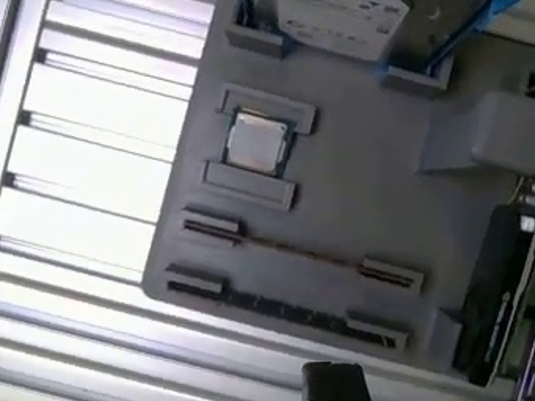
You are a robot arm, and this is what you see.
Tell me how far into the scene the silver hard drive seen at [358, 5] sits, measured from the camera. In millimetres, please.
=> 277 mm.
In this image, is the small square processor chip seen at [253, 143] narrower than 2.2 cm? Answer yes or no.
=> No.
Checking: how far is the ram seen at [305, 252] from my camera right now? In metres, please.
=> 0.370 m.
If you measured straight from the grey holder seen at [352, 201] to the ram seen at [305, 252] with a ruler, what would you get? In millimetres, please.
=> 42 mm.
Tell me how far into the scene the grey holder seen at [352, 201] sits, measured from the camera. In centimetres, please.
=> 37.3 cm.
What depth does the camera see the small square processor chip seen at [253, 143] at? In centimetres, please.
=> 36.5 cm.
